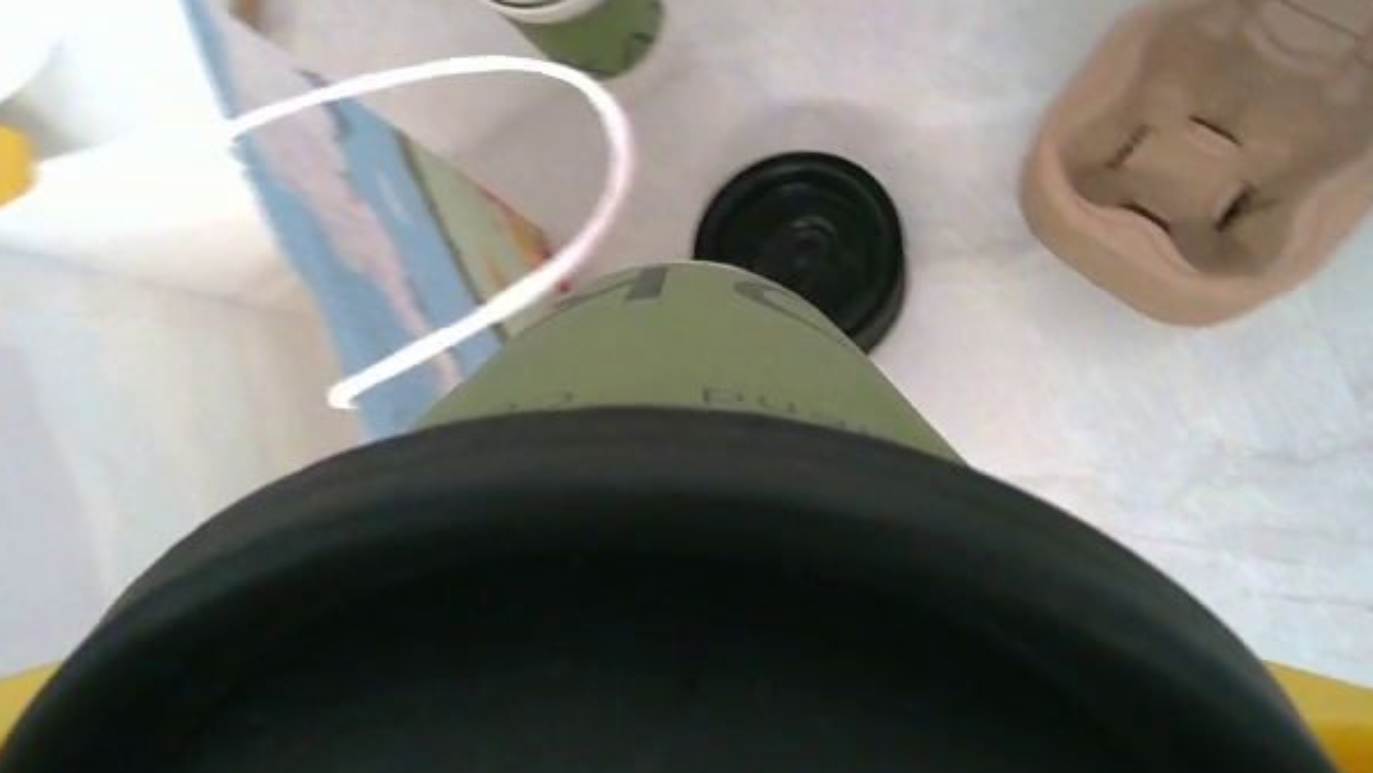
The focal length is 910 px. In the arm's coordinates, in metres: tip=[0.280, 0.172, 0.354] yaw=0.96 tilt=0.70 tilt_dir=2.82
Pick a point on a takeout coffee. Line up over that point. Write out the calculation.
Takeout coffee: at (661, 651)
Spot straight below the gripper: (638, 672)
Gap right in the picture: about 0.011 m
Gap up in the picture: about 0.007 m
Picture right, in the arm's axes = (cos(yaw), sin(yaw)) = (cos(0.96), sin(0.96)) = (0.574, 0.819)
Picture up, in the arm's axes = (-sin(yaw), cos(yaw)) = (-0.819, 0.574)
Move = gap right * picture right + gap up * picture up = 0.011 * (0.574, 0.819) + 0.007 * (-0.819, 0.574) = (0.001, 0.013) m
Goal = tip + move = (0.280, 0.172) + (0.001, 0.013) = (0.281, 0.185) m
Length of the move = sqrt(0.001^2 + 0.013^2) = 0.013 m
Lined up before moving (within 0.02 m)? 0.013 < 0.02, so yes
